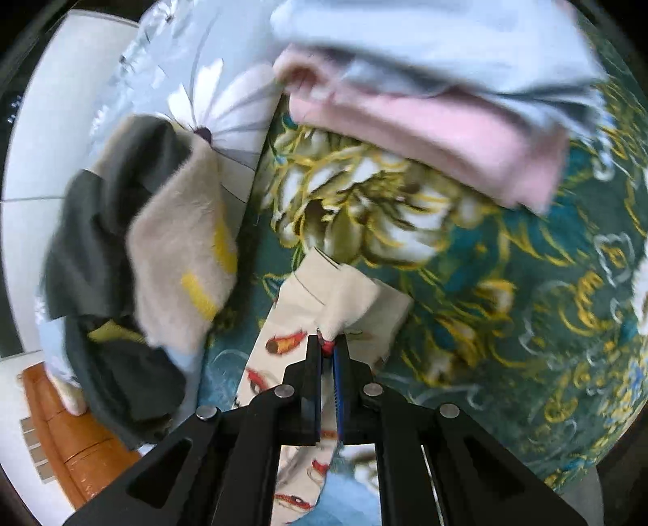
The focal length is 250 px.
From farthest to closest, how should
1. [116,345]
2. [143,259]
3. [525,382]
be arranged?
1. [116,345]
2. [143,259]
3. [525,382]

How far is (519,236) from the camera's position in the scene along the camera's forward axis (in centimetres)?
13.8

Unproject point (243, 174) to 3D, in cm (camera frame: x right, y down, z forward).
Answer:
(-7.4, -9.4, 20.5)

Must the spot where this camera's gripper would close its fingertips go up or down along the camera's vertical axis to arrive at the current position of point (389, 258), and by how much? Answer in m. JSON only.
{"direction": "up", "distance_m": 0.051}

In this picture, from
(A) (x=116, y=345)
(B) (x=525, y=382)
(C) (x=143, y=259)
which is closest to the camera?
(B) (x=525, y=382)

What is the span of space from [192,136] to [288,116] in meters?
0.090

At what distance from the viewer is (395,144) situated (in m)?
0.144

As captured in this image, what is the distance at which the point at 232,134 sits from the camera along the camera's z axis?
19.1 centimetres

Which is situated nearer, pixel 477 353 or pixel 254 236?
pixel 477 353

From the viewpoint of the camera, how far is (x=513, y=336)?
0.147 m

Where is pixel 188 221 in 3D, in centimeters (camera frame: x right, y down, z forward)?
(-10.5, -4.3, 16.8)

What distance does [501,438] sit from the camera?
15.3cm

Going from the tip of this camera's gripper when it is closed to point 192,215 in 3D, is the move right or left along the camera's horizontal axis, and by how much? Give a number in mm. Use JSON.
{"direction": "left", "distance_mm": 101}

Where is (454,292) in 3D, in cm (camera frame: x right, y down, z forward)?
(9.5, 1.1, 16.5)

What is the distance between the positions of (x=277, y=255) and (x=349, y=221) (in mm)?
75

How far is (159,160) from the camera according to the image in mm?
151

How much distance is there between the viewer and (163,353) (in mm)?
268

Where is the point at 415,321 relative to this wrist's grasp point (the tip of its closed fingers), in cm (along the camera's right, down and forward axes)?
(6.9, -0.3, 5.1)

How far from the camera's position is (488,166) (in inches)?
3.78

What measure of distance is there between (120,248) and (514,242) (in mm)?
332

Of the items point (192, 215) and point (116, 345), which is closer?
point (192, 215)

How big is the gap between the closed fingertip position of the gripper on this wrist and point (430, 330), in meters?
0.093

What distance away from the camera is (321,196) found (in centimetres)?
19.8

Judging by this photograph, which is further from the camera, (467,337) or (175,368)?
(175,368)

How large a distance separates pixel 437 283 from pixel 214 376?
0.302 meters

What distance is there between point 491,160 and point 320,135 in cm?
14.5
